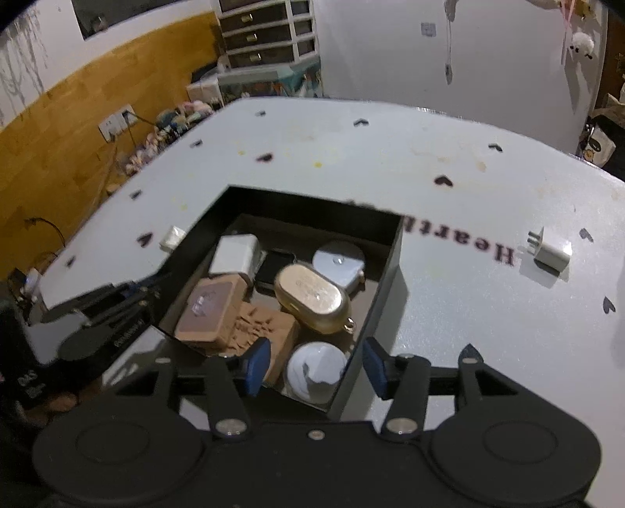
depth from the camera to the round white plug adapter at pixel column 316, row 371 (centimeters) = 19.2
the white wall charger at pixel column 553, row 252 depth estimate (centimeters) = 23.9
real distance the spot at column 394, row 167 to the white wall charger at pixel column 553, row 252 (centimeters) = 24.7
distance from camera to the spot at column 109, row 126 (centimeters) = 80.4
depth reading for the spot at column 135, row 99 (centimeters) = 85.4
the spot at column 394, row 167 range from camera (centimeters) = 39.2
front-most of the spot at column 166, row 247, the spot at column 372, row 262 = spot at column 372, row 262
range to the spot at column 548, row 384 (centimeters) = 18.6
